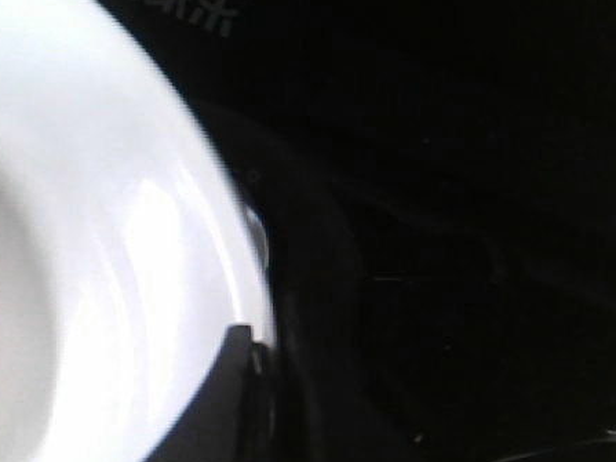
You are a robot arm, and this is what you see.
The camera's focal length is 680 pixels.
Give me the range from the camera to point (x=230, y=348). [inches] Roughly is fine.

3 in

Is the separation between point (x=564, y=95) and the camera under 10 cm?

No

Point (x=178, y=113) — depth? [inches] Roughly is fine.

5 in

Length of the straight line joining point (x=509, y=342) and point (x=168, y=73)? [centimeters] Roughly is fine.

11 cm

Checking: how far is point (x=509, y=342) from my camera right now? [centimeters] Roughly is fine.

18 cm

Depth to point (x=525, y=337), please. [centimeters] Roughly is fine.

17 cm

